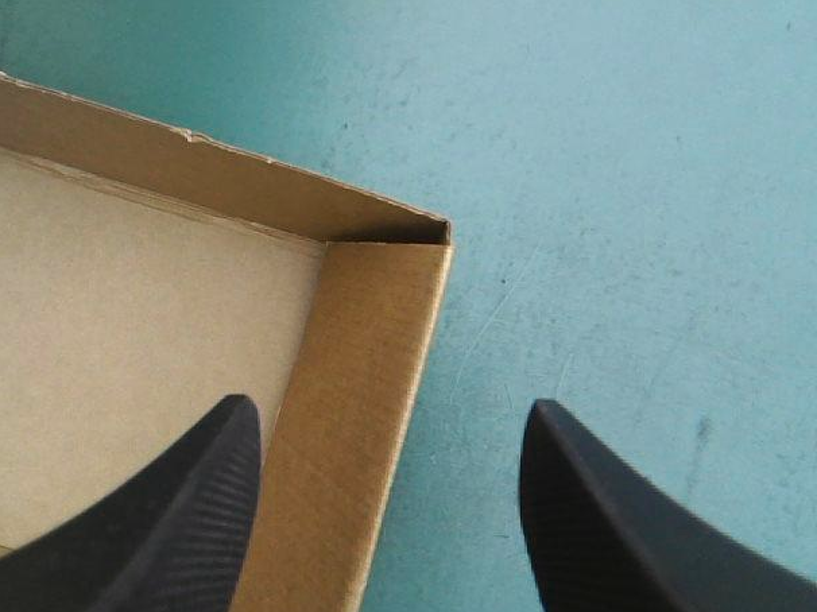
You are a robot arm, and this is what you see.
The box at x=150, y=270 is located 23.0 centimetres from the end effector's fingertips.
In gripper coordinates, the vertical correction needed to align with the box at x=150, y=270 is 4.0 centimetres down.
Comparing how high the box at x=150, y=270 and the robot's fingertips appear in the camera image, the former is higher.
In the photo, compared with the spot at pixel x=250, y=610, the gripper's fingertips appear higher.
